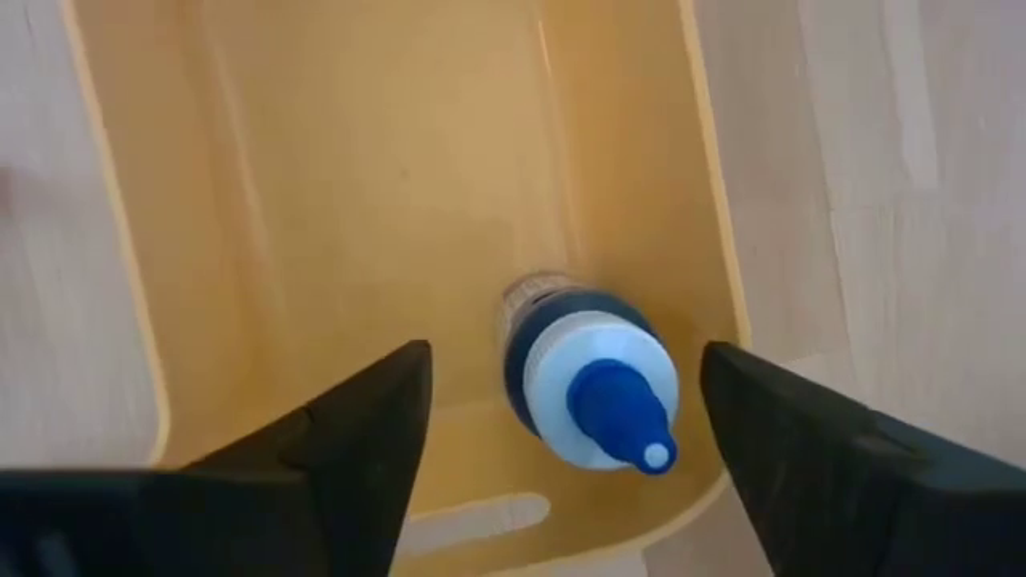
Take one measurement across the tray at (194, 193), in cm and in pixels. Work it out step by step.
Physical size ≈ 13.9 cm
Edge pixels: (137, 288), (741, 288)
Apparent size = 741 − 137 = 604 px
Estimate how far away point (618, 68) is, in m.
0.15
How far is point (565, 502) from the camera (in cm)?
12.8
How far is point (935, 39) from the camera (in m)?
0.20
